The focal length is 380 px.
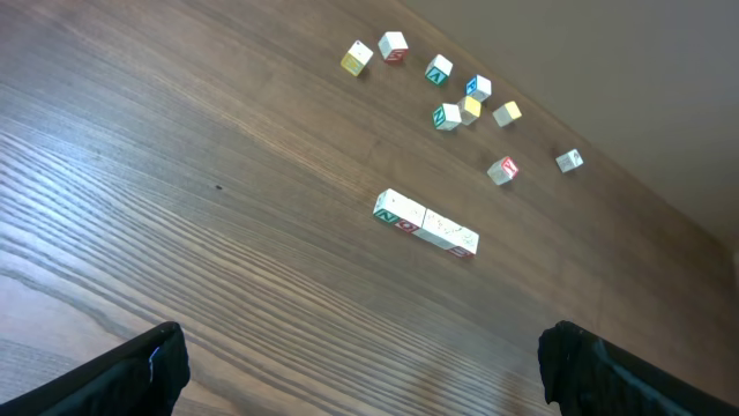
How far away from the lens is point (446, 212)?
21.48 inches

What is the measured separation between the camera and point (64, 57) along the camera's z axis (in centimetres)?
38.2

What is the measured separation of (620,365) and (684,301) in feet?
3.014

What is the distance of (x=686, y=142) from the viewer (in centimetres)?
70.5

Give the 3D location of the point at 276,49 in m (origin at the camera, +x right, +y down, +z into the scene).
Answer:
(-0.126, -0.214, 0.500)

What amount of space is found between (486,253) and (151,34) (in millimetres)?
519

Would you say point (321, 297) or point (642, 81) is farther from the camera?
point (642, 81)

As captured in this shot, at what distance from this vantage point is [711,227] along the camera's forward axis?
871 mm

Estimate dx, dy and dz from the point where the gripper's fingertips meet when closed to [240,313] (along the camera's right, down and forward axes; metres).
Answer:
(-0.132, 0.074, 0.288)

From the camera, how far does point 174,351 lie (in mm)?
91

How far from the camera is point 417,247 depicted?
50.4 cm

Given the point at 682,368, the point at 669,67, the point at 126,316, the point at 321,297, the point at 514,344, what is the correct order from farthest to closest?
1. the point at 682,368
2. the point at 669,67
3. the point at 514,344
4. the point at 321,297
5. the point at 126,316

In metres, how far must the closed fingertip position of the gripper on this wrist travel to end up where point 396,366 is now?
0.379

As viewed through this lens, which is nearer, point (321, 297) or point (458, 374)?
point (321, 297)

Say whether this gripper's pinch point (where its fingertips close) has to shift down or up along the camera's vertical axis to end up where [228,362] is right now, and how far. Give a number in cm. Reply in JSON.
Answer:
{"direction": "down", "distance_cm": 11.6}

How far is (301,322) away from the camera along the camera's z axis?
40.8cm

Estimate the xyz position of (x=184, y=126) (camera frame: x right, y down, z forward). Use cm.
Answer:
(-20.7, -9.2, 41.4)

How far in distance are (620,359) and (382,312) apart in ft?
1.294

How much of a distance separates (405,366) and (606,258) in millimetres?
468

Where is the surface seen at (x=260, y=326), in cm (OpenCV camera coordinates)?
(-11.5, 12.2, 38.9)

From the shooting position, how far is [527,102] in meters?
0.720

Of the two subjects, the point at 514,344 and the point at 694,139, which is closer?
the point at 514,344

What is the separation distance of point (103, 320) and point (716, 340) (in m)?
1.060

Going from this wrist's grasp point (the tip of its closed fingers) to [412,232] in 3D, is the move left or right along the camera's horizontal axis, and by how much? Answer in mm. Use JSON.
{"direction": "right", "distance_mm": 57}

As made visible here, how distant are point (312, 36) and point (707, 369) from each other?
941 millimetres

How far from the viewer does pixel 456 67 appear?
65.6cm

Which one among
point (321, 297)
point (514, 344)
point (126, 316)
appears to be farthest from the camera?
point (514, 344)
